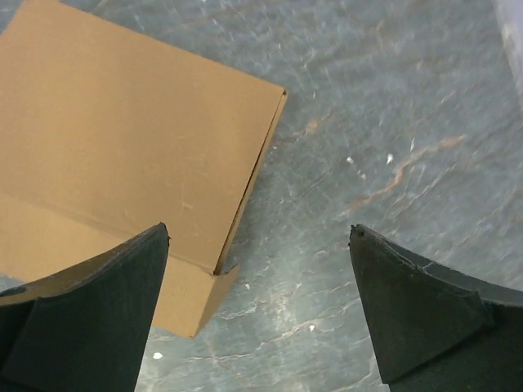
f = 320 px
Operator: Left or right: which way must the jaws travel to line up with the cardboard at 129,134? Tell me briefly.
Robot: The lateral correction needed for the cardboard at 129,134 is to the left.
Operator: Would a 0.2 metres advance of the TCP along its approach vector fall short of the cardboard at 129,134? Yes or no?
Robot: no
